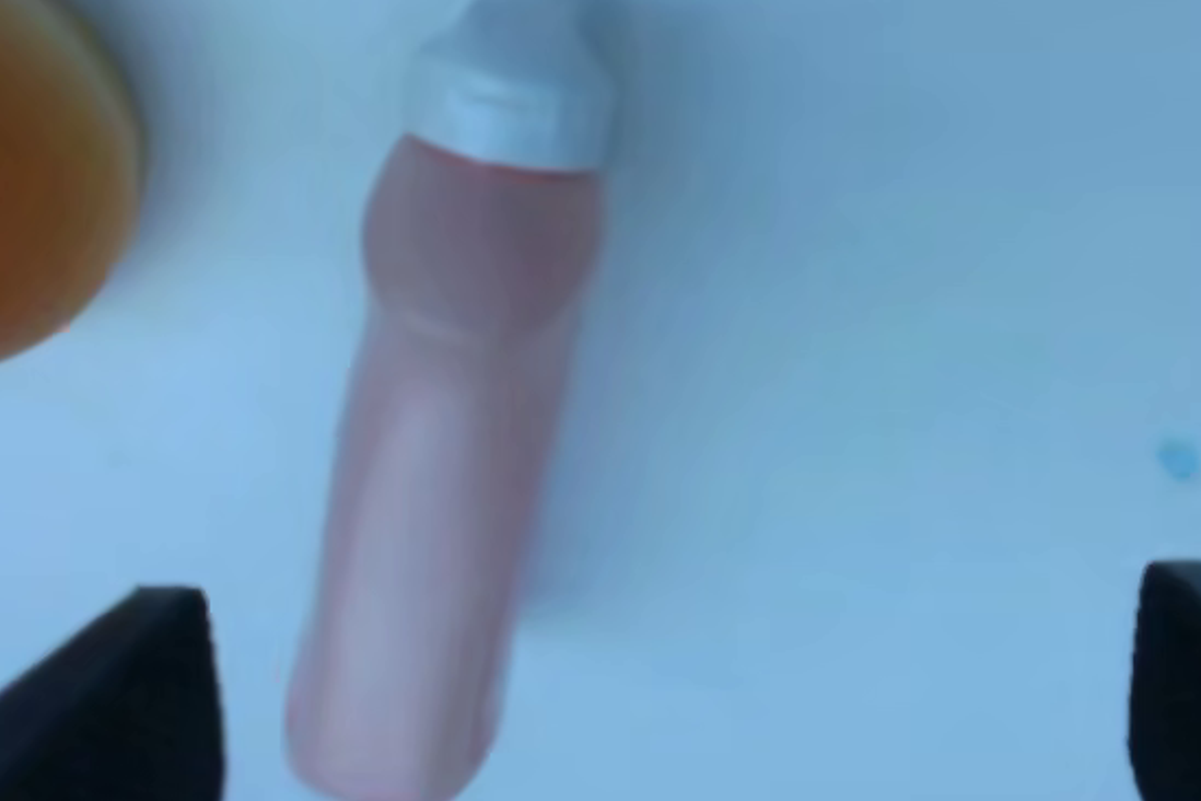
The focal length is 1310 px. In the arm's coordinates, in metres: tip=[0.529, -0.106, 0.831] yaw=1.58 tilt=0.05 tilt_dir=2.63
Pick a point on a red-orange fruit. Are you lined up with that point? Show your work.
Red-orange fruit: pixel (7, 167)
Going straight down, the gripper lands at: (640, 298)
Gap right in the image ≈ -0.080 m
Gap up in the image ≈ 0.030 m
Image right, in the arm's axes = (cos(yaw), sin(yaw)) = (cos(1.58), sin(1.58)) = (-0.009, 1.000)
Image up, in the arm's axes = (-sin(yaw), cos(yaw)) = (-1.000, -0.009)
Move = gap right · image right + gap up · image up = -0.080 · (-0.009, 1.000) + 0.030 · (-1.000, -0.009) = (-0.029, -0.080) m
Goal = tip + move = (0.529, -0.106) + (-0.029, -0.080) = (0.500, -0.186) m
Length of the move = √((-0.029)² + (-0.080)²) = 0.085 m
Lined up (within 0.02 m)? 0.085 ≥ 0.02, so no
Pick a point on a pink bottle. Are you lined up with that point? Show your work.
Pink bottle: pixel (467, 473)
Going straight down, the gripper lands at: (640, 298)
Gap right in the image ≈ -0.024 m
Gap up in the image ≈ -0.010 m
Image right, in the arm's axes = (cos(yaw), sin(yaw)) = (cos(1.58), sin(1.58)) = (-0.009, 1.000)
Image up, in the arm's axes = (-sin(yaw), cos(yaw)) = (-1.000, -0.009)
Move = gap right · image right + gap up · image up = -0.024 · (-0.009, 1.000) + (-0.010) · (-1.000, -0.009) = (0.010, -0.024) m
Goal = tip + move = (0.529, -0.106) + (0.010, -0.024) = (0.539, -0.130) m
Length of the move = √(0.010² + (-0.024)²) = 0.026 m
Lined up (within 0.02 m)? 0.026 ≥ 0.02, so no
